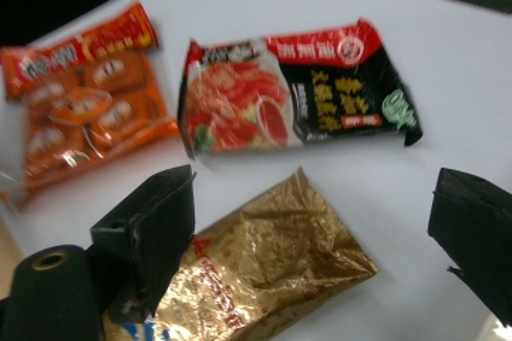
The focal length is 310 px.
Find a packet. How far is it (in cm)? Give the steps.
Position in the image: (282, 91)
Opposite edges: (181, 92), (400, 81)
Size in pixels = sqrt((400 - 181)**2 + (92 - 81)**2) = 219 px
Real size ~ 19.7 cm
Depth = focal length * real size / size in pixels = 310 * 19.7 / 219 = 27.9 cm
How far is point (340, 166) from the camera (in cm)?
25.9
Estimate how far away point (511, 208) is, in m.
0.069
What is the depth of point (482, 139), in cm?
25.6
